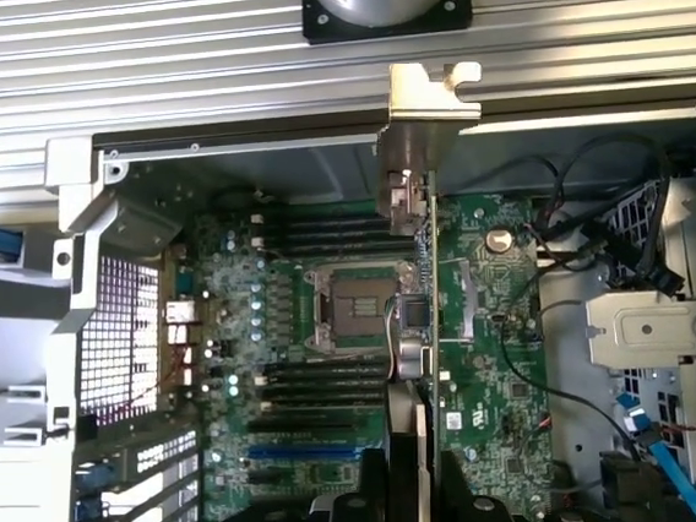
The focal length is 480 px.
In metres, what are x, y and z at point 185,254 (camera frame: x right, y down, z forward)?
(-0.137, -0.006, 0.413)

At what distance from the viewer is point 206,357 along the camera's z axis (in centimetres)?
41.5

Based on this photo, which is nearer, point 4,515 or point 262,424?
point 262,424

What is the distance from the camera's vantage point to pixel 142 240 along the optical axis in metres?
0.353

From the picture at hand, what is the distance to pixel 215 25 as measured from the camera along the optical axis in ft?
1.612

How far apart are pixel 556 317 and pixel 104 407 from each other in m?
0.340

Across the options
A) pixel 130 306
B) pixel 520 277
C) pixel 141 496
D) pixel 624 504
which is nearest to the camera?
pixel 624 504

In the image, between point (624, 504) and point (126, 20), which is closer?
point (624, 504)

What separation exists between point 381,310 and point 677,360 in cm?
21.0

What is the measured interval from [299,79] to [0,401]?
1.345 feet

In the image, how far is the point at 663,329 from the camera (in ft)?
0.959

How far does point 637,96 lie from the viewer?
248 millimetres

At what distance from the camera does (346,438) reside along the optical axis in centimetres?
39.0

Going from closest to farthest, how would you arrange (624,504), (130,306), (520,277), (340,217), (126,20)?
1. (624,504)
2. (130,306)
3. (520,277)
4. (340,217)
5. (126,20)

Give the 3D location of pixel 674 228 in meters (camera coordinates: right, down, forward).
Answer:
(0.211, -0.021, 0.302)

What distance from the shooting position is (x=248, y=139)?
278mm

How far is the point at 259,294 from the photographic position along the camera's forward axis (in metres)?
0.418

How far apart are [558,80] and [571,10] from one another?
0.227ft

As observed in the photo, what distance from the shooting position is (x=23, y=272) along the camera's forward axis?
1.470 feet

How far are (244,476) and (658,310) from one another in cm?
33.5

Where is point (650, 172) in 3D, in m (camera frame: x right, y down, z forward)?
(0.220, -0.065, 0.343)

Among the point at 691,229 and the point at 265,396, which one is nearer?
the point at 691,229

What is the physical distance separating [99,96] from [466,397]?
456 millimetres
